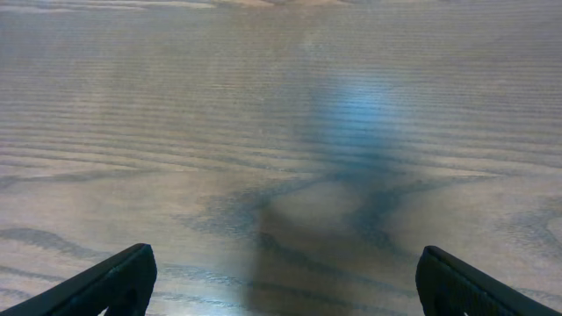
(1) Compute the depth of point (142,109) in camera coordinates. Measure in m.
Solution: About 0.249 metres.
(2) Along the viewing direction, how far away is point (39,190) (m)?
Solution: About 0.226 metres.
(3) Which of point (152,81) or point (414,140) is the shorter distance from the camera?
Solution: Point (414,140).
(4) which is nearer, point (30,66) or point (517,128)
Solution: Point (517,128).
